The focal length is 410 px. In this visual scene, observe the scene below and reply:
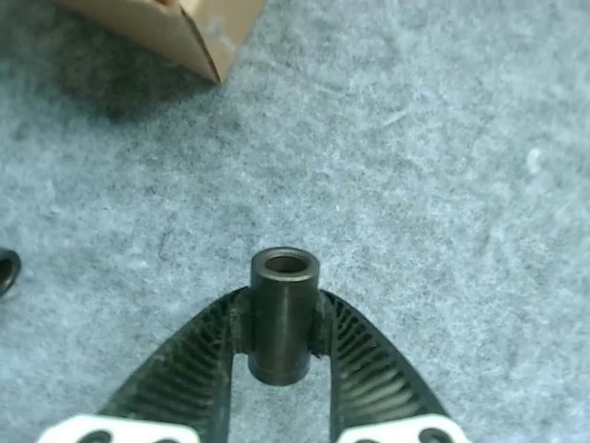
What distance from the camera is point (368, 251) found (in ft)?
0.500

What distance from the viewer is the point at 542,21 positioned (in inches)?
6.13

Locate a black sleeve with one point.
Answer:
[285, 269]

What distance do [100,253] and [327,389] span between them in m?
0.095

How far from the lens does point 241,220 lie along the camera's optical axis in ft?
0.494

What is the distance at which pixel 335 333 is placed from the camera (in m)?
0.107

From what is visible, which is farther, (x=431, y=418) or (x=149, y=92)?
(x=149, y=92)

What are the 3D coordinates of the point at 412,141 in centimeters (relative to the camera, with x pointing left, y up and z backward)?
(-3.9, 3.0, -15.3)

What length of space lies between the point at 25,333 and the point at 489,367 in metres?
0.168

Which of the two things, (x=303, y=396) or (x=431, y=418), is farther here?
(x=303, y=396)

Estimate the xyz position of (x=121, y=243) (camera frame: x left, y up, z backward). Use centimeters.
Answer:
(6.6, -0.8, -14.9)

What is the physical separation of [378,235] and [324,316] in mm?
48

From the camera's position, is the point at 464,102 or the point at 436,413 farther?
the point at 464,102

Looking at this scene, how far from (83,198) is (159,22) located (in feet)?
0.228

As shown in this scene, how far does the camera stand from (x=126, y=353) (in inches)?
5.84

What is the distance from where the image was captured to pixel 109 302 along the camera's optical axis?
0.148 m

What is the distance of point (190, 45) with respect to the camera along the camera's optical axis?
0.122 metres

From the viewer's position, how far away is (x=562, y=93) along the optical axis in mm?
156
